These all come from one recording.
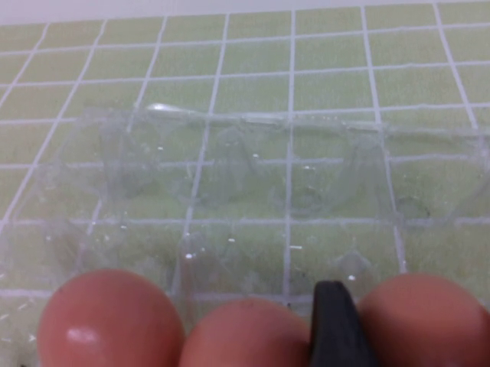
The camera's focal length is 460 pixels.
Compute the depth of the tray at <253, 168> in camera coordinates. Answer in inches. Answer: 9.9 inches
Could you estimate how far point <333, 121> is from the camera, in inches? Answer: 10.7 inches
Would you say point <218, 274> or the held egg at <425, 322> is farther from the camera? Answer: Point <218, 274>
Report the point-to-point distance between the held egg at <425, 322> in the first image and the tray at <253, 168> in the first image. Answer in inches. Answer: 6.1 inches
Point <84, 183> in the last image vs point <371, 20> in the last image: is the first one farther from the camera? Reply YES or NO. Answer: NO
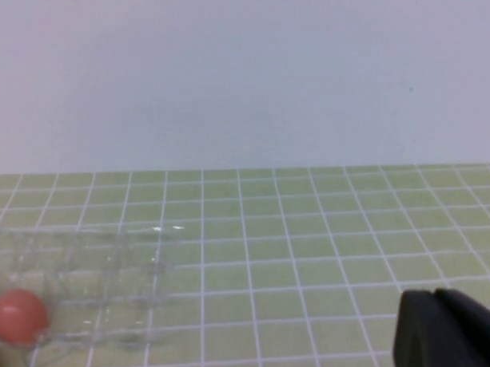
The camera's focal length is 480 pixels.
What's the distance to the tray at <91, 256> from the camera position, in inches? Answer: 20.2 inches
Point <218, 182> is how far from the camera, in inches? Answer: 24.7 inches
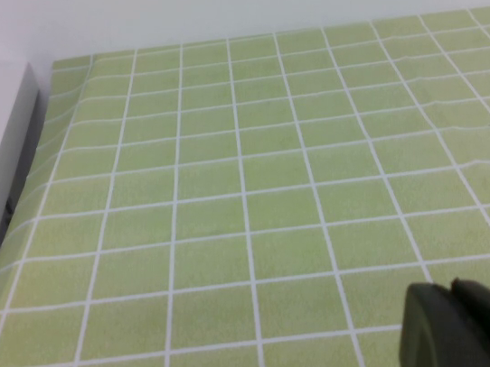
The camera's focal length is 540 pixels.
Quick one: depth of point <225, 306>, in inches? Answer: 14.6 inches
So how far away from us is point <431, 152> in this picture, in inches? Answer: 18.7 inches
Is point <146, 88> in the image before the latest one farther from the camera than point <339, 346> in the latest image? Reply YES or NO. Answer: YES
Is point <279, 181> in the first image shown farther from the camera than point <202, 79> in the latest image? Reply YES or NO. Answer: NO
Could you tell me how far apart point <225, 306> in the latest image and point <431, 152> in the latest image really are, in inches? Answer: 9.0 inches
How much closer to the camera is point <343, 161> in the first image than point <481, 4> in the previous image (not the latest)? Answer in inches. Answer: 11.6 inches
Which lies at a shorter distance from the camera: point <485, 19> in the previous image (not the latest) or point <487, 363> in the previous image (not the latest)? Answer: Point <487, 363> in the previous image (not the latest)
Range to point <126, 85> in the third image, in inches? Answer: 24.8 inches
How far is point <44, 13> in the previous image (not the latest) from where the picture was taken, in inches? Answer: 20.9 inches
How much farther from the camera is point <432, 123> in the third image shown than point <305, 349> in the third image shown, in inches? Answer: 6.5 inches
